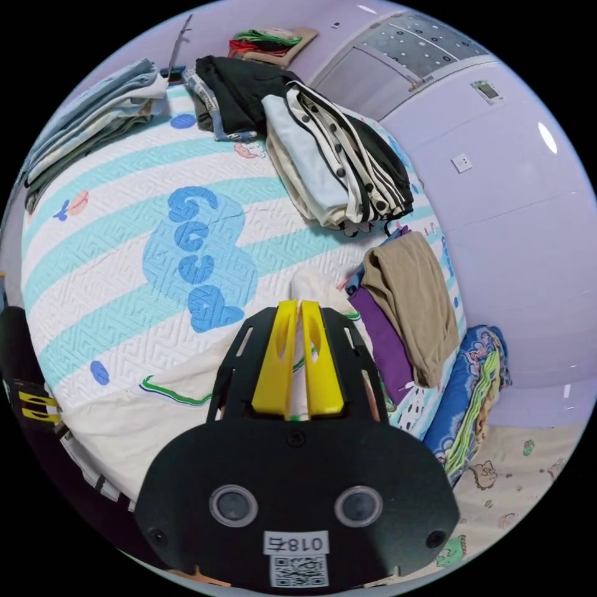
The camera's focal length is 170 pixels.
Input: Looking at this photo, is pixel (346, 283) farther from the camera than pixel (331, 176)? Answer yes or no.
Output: yes
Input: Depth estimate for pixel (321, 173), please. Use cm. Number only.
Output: 25.6
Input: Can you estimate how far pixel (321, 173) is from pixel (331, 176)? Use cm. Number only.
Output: 2.0
